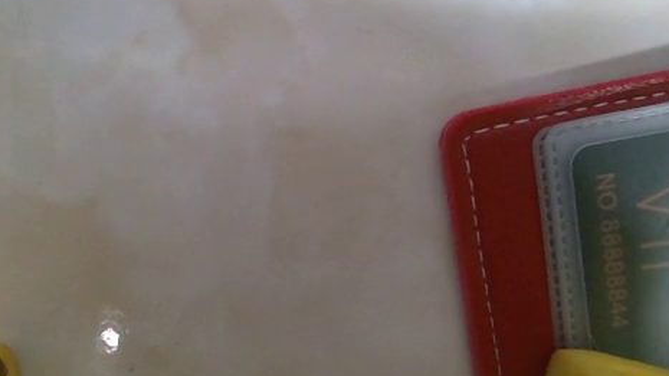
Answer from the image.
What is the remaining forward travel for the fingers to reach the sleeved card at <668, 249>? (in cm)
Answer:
0.7
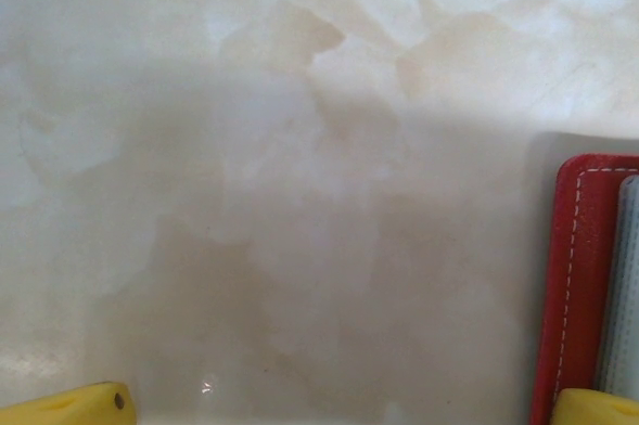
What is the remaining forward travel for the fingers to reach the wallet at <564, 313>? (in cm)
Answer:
0.8
